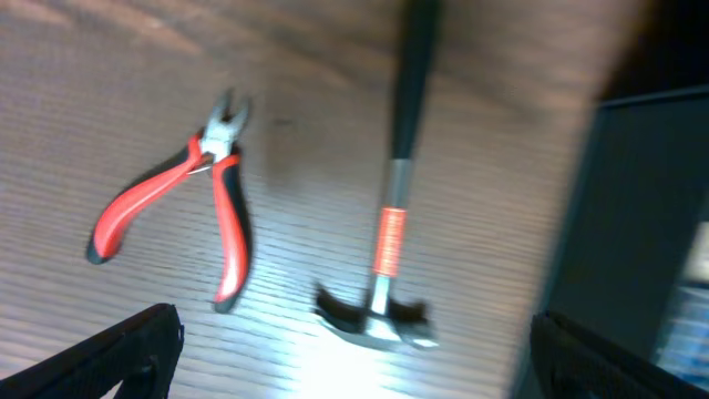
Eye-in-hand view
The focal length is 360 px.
Operator: To back off from the red pliers located at (213, 151), should the gripper head right or left in the camera's view?
Robot: right
Operator: Would pushing the hammer located at (380, 325) to the right, as seen from the camera, move it toward the red pliers located at (213, 151)?
Robot: no
